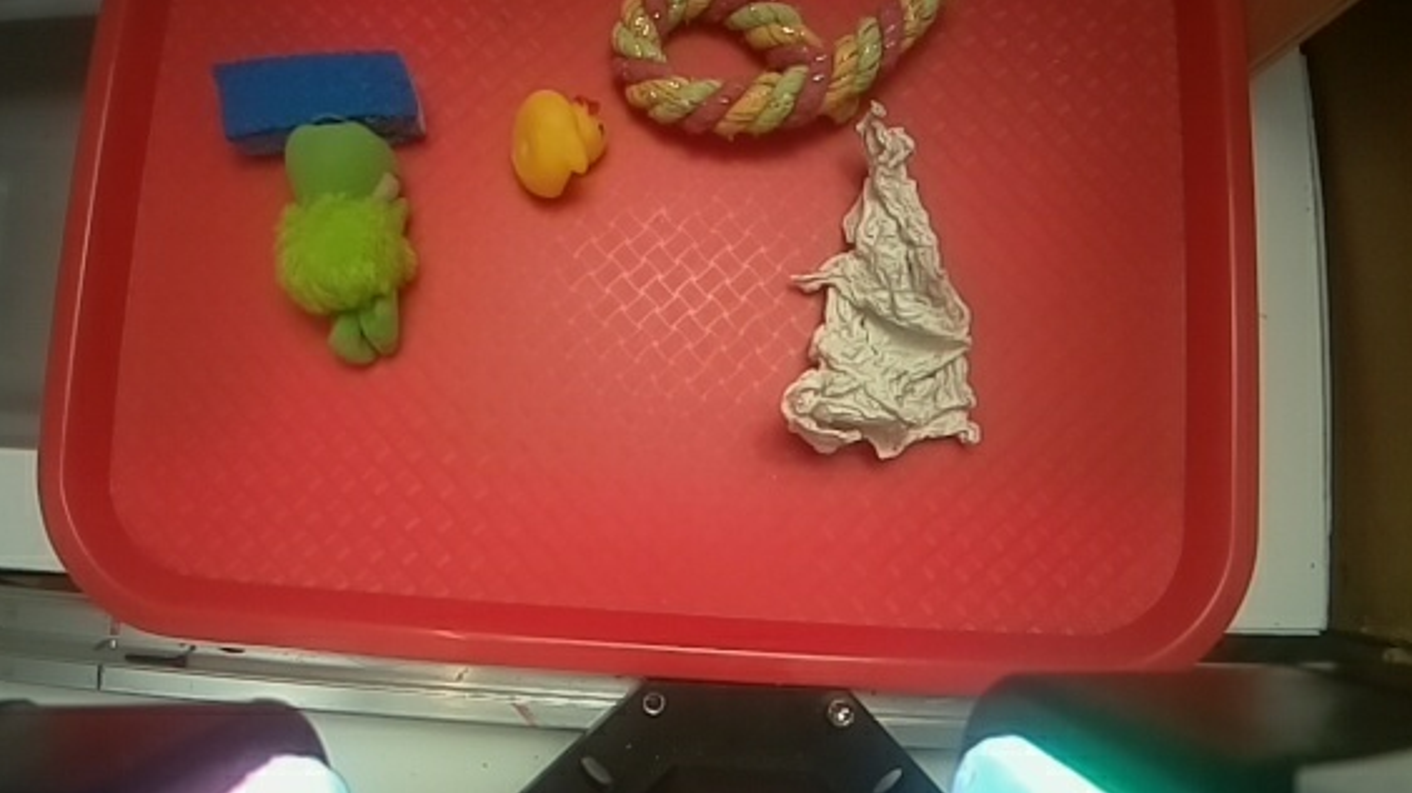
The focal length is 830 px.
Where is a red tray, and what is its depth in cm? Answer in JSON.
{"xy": [644, 561], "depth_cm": 28.5}
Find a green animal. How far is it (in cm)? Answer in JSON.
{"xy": [344, 243], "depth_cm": 26.4}
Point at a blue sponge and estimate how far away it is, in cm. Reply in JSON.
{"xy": [319, 93], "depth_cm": 28.0}
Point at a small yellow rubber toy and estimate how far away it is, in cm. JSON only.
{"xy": [554, 141], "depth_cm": 26.8}
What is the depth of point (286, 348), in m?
0.293
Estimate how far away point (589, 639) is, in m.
0.273
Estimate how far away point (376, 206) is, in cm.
26.9
